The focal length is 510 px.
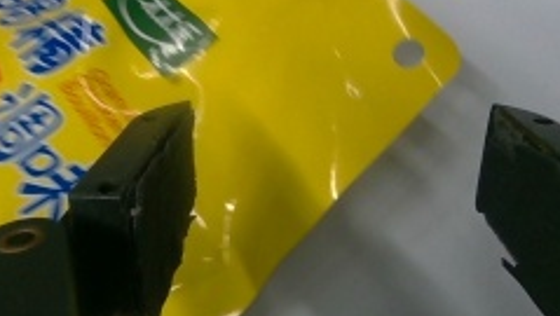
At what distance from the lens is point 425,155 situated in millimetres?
128

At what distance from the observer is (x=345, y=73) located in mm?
113

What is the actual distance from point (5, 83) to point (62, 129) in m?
0.02

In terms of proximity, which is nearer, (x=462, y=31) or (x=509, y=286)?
(x=509, y=286)

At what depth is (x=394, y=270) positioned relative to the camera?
12.0cm

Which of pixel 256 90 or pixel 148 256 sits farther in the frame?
pixel 256 90

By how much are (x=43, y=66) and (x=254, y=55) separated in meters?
0.06

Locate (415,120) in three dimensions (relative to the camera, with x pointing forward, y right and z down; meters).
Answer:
(0.131, 0.035, -0.010)

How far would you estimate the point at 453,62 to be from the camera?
0.351 feet

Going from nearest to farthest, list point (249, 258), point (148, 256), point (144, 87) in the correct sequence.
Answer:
point (148, 256), point (249, 258), point (144, 87)

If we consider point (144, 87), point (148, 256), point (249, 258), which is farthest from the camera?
point (144, 87)

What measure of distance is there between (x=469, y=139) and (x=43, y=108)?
10.8cm

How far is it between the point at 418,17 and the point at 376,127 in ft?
0.09

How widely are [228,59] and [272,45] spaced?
0.54 inches

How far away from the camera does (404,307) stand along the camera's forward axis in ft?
0.38

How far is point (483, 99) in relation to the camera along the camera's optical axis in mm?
130

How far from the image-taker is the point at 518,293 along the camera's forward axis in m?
0.11

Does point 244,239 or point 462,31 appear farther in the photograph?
point 462,31

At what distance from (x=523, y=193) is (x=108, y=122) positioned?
95 mm

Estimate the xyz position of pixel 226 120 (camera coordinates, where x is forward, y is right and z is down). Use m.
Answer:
(0.126, -0.013, -0.009)

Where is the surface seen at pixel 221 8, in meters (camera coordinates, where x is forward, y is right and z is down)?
(0.140, -0.016, -0.042)

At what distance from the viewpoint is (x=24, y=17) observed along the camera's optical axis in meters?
0.15

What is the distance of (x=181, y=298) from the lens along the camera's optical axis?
11.2 centimetres
